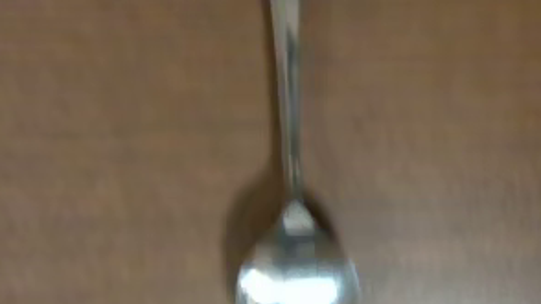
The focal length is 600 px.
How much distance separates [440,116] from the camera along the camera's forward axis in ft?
0.647

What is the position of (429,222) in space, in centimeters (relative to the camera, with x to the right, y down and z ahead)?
(5.6, 2.4, 20.3)

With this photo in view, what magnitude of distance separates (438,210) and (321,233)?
0.138 feet

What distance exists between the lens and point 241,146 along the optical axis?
0.652 feet

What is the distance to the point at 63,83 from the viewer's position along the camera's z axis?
0.196m

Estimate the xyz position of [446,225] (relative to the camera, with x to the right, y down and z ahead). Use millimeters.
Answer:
(62, 26, 203)

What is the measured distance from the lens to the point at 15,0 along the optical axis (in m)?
0.192

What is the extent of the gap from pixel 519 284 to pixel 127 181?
14.2 cm

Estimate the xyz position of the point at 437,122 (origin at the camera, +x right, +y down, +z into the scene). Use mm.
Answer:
(56, -10, 197)

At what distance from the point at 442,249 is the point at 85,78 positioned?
13.1 centimetres

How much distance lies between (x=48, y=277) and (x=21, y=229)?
0.71 inches

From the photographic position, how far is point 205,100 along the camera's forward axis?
0.197 meters

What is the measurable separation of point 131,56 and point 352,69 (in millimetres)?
69

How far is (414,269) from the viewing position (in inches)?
8.09

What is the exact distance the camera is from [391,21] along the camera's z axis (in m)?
0.193

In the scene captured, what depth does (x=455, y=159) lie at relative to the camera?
0.655 feet

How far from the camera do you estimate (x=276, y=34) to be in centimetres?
19.3

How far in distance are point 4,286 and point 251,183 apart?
89 mm
